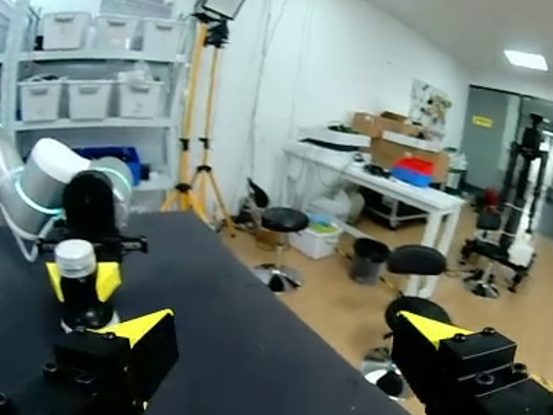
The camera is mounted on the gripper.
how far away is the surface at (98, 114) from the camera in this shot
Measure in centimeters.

152.7 cm

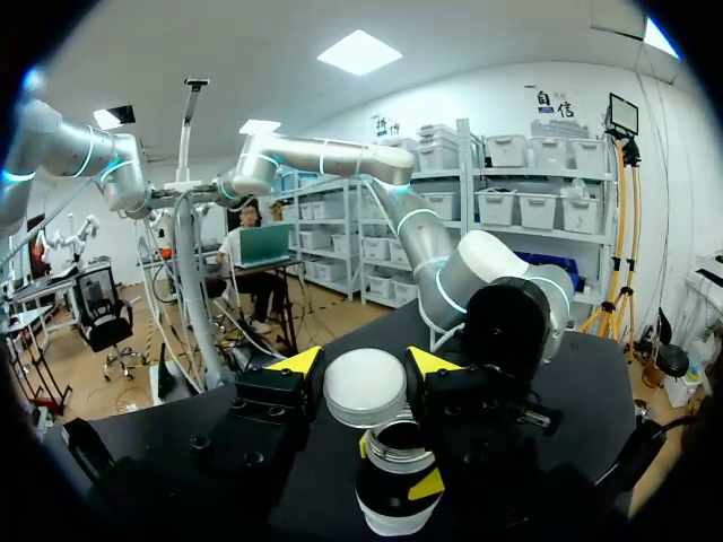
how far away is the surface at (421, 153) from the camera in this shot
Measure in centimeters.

177.8 cm

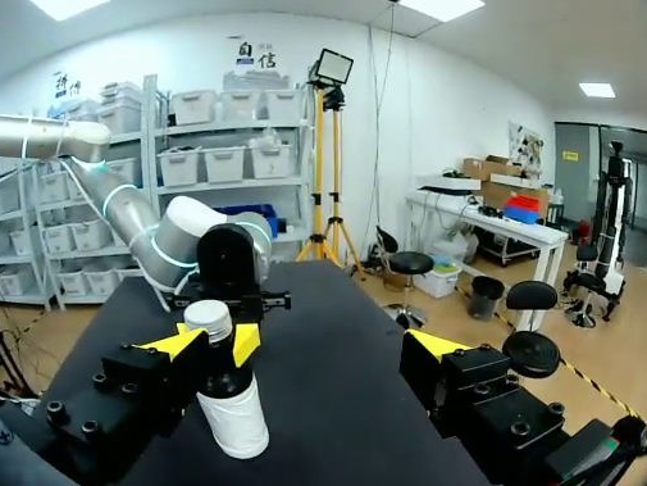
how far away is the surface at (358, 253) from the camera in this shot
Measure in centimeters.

272.5 cm

